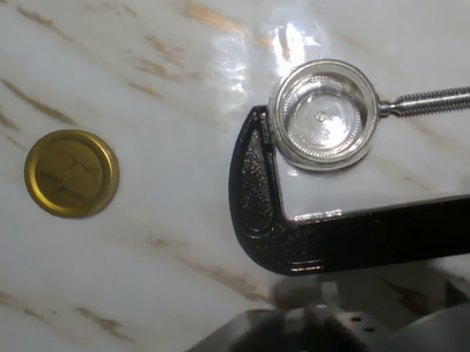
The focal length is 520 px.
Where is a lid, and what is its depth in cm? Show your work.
Position in the image: (71, 174)
Edges: (24, 174), (118, 174)
Apparent span = 118 - 24 = 94 px
Physical span ≈ 7.5 cm
Distance from the camera = focal length * physical span / apparent span = 520 * 7.5 / 94 = 41.5 cm
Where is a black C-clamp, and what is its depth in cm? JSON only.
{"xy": [412, 226], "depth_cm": 42.1}
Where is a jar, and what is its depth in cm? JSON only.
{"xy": [323, 114], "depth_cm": 42.5}
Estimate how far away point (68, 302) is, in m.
0.44
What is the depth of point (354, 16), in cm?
42.2
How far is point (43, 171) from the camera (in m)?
0.42
